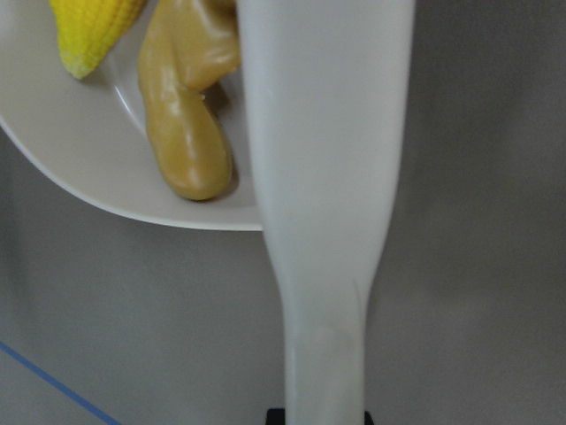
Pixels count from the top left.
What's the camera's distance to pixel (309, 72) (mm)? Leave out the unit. 111
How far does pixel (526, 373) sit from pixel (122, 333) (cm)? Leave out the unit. 26.1
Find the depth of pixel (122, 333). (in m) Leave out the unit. 0.306
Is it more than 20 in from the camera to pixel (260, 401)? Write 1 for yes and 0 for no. 0
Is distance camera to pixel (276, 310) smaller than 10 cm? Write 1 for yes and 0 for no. 0
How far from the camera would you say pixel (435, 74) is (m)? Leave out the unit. 0.159
